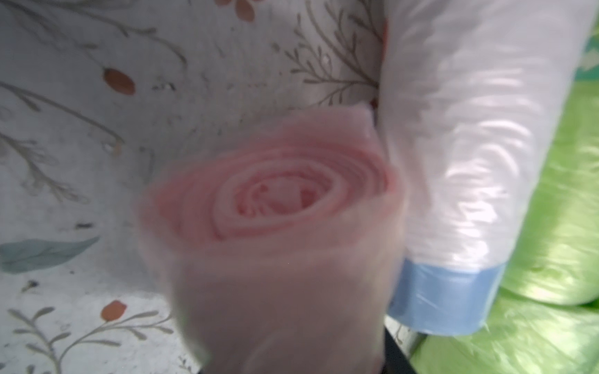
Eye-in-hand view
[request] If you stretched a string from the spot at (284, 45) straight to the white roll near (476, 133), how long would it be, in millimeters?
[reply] ~57 millimeters.
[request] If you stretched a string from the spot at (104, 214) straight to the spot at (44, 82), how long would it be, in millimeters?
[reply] ~40 millimeters.
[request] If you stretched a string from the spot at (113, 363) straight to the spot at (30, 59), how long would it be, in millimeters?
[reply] ~117 millimeters.
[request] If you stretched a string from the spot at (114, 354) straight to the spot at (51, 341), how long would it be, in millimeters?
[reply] ~23 millimeters.
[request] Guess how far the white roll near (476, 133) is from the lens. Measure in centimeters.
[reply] ~5.0 centimeters.
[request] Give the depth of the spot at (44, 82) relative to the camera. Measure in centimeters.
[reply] ~6.4 centimeters.
